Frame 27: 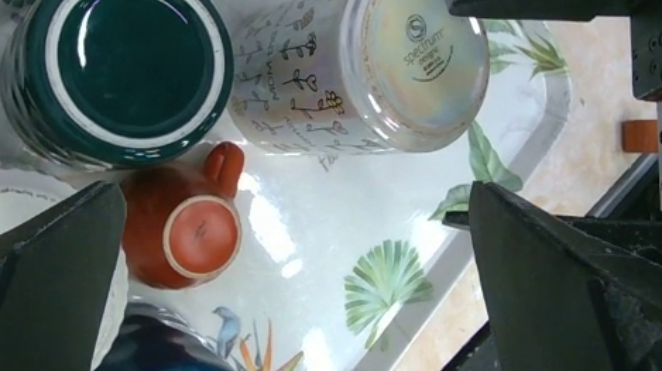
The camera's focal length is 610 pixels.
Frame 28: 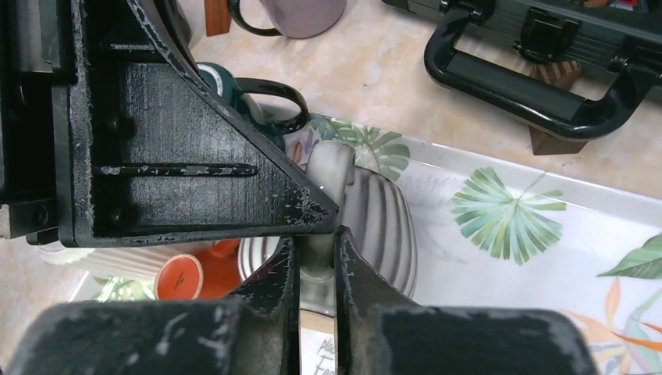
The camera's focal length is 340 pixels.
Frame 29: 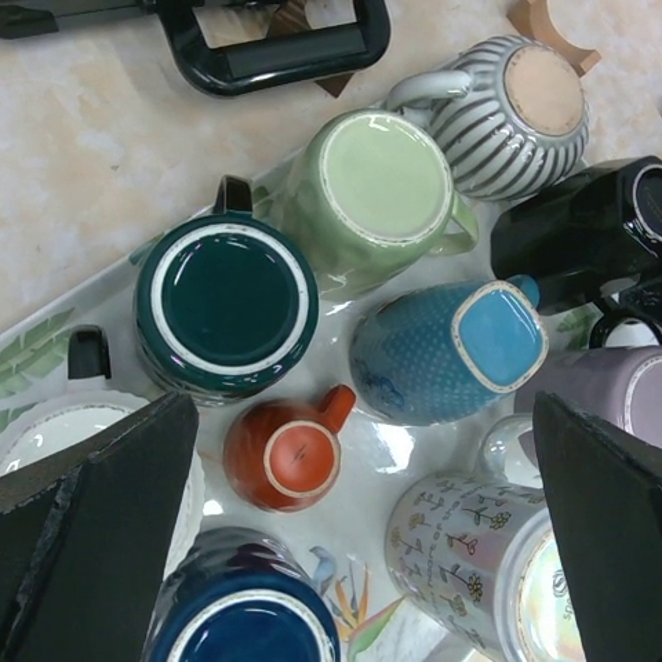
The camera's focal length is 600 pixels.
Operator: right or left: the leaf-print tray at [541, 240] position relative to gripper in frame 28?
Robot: Right.
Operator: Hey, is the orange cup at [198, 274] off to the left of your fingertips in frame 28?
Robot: Yes.
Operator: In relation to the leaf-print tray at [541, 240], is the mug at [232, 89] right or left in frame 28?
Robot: Left.
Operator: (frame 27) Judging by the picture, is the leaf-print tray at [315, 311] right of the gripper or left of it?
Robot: Right.
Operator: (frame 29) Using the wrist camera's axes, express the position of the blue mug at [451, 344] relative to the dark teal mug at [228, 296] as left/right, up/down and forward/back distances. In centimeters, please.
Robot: Right: 10.2 cm; down: 2.2 cm; forward: 1.7 cm.
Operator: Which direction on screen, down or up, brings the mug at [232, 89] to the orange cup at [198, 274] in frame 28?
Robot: Down.
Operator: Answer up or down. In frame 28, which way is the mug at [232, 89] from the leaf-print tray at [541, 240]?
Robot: Up.
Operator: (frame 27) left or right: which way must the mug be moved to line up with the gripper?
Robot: Right.
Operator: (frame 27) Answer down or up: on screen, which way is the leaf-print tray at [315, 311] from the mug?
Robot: Down.
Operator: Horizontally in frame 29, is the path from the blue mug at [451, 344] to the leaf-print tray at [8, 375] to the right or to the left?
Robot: Left.
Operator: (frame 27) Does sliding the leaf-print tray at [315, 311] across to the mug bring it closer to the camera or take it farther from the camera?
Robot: Closer.
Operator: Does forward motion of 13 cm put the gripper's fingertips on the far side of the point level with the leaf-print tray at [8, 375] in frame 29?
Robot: Yes.
